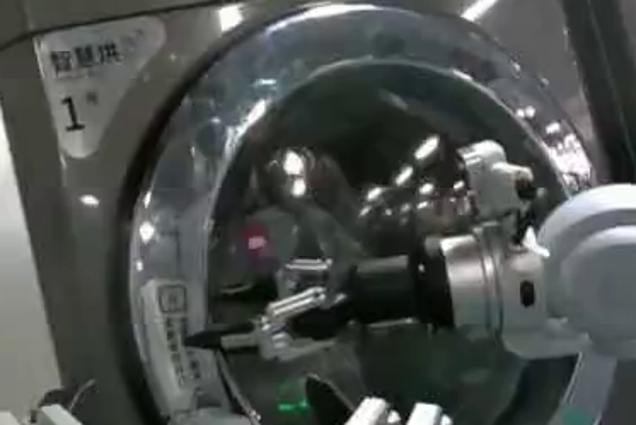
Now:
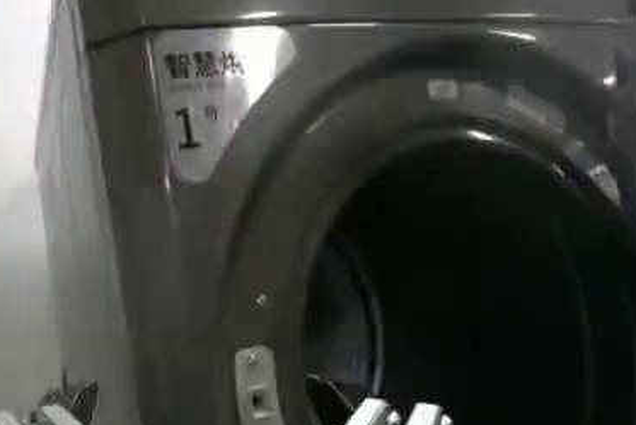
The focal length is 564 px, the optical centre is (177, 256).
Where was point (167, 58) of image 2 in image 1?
[52, 56]
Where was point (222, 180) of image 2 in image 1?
[105, 153]
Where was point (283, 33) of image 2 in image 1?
[154, 21]
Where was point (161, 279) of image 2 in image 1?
[61, 240]
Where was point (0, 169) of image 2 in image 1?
out of view
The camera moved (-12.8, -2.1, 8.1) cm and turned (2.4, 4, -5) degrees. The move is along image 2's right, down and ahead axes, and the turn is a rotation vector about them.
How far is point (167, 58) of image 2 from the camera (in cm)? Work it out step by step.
In image 1: (52, 56)
Lens distortion: small
Corrected for the turn = (52, 56) rotated by (-2.4, -4, 5) degrees = (29, 67)
Disparity in x = 29 − 167 = -138 px
Pixels from centre = 29 − 177 = -148 px
Depth = (focal length × move right − pixels from centre × move ahead) ÷ disparity = (564 × (-12.8) − (-148) × 8.1) ÷ (-138) = (-7219.2 − (-1198.8)) ÷ (-138) = -6020.4 ÷ (-138) = 43.6 cm
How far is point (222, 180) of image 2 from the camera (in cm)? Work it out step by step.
In image 1: (105, 153)
Lens distortion: small
Corrected for the turn = (105, 153) rotated by (-2.4, -4, 5) degrees = (74, 169)
Disparity in x = 74 − 222 = -148 px
Pixels from centre = 74 − 177 = -103 px
Depth = (focal length × move right − pixels from centre × move ahead) ÷ disparity = (564 × (-12.8) − (-103) × 8.1) ÷ (-148) = (-7219.2 − (-834.3)) ÷ (-148) = -6384.9 ÷ (-148) = 43.1 cm
